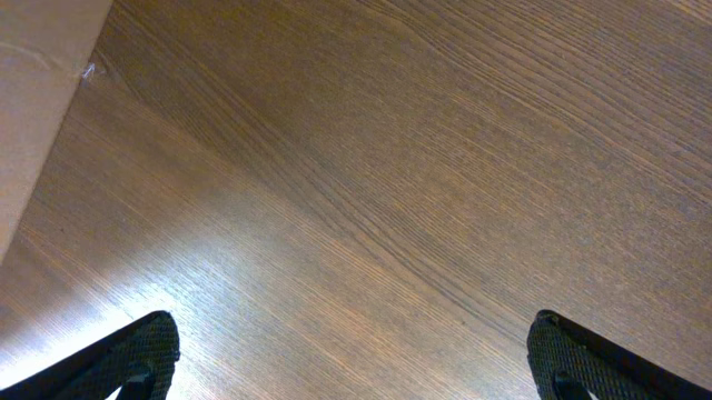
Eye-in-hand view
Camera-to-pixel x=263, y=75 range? about 32.0 cm
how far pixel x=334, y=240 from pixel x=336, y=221 about 1.7 cm
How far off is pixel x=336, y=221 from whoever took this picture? about 31.7 cm
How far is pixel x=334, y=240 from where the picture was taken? about 31.9 cm
